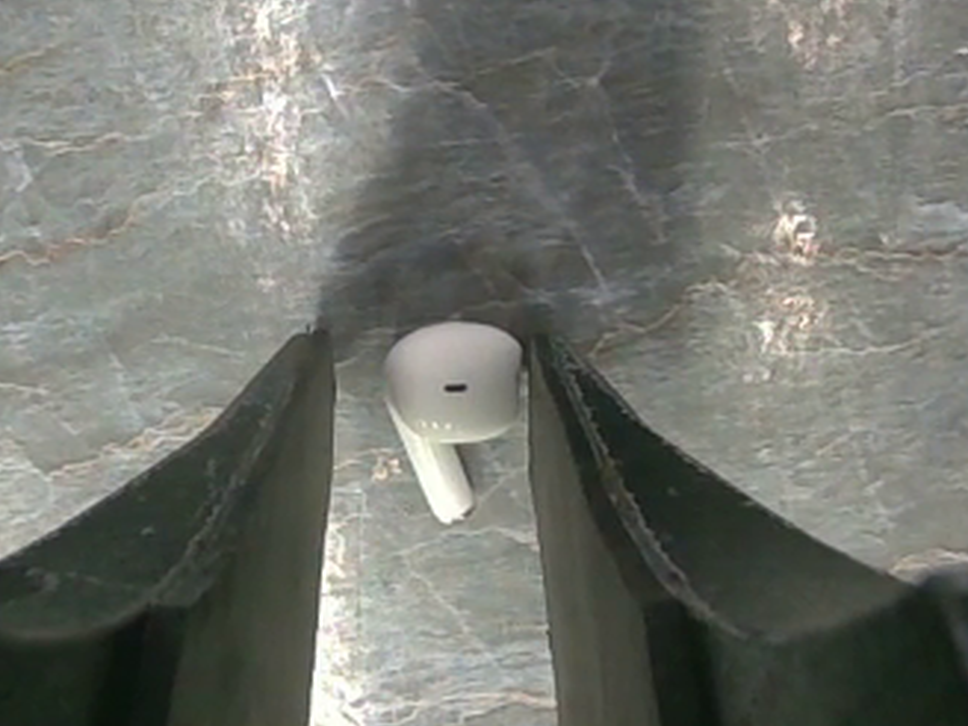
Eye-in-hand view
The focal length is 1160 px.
What side-to-side motion aligns the claw with the small white earbud at (447, 373), in cm?

0.2 right

